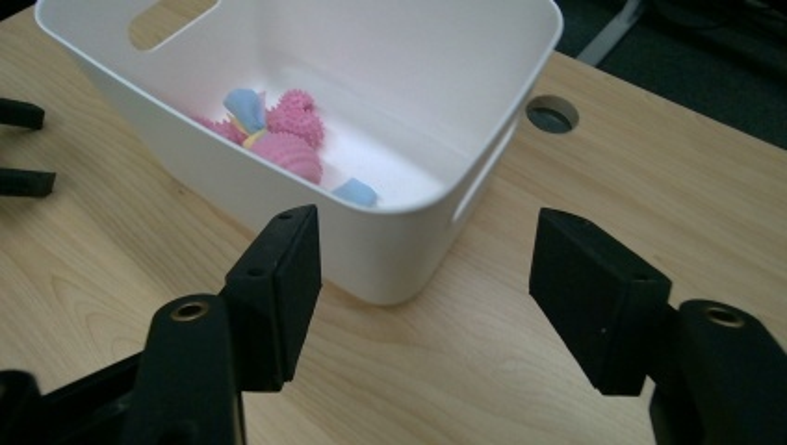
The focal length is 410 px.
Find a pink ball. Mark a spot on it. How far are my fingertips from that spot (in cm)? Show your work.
Where the fingertips would meet: pixel (424, 245), depth ~ 11.2 cm
Pink ball: pixel (279, 147), depth ~ 30.2 cm
Ahead = object depth - fingertip depth = 30.2 - 11.2 = 19.0 cm
Right of the fingertips ~ -9.4 cm
Down from the fingertips ~ -6.3 cm
Total distance = sqrt(ahead**2 + right**2 + down**2) = sqrt(19.0**2 + (-9.4)**2 + (-6.3)**2) = 22.1 cm
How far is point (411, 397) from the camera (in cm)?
26.1
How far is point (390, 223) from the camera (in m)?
0.162
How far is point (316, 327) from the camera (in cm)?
28.2
